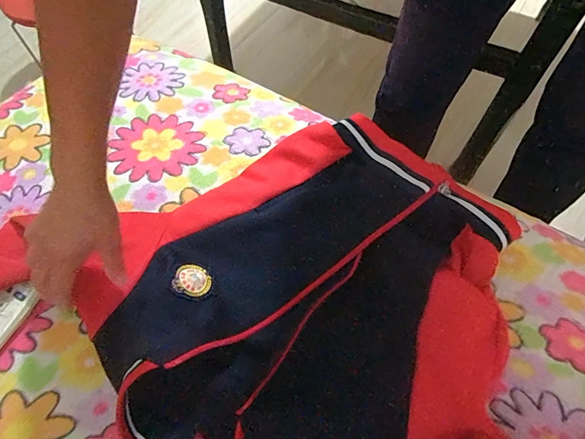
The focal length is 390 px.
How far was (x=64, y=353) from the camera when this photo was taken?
40.8 cm

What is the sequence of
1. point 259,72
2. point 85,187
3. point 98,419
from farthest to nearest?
1. point 259,72
2. point 98,419
3. point 85,187

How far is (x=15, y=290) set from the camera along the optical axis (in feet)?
1.380

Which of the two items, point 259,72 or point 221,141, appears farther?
point 259,72

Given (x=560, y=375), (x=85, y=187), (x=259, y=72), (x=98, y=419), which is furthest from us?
(x=259, y=72)

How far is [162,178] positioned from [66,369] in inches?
10.37

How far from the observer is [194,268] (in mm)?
441

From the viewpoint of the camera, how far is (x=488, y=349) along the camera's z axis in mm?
385

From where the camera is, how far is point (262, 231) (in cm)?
48.1

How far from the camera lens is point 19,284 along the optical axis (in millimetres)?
423

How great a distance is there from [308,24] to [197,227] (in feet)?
3.871

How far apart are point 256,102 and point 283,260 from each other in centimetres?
28.7

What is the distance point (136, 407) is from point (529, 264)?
1.507 ft

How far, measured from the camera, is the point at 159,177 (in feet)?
1.759

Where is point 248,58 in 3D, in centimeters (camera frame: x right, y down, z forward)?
(-15.7, -56.9, 135.3)

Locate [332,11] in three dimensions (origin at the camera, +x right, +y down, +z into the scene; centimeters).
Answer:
(8.3, -44.7, 83.7)

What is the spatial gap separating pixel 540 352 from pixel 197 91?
0.585 meters

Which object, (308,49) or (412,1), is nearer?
(412,1)

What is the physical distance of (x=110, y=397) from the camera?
39.0 centimetres

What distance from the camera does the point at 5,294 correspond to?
420 millimetres

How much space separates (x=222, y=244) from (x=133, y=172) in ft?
0.624

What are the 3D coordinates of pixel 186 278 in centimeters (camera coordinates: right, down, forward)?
(-11.9, 6.6, 42.4)

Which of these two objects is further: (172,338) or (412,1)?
(412,1)
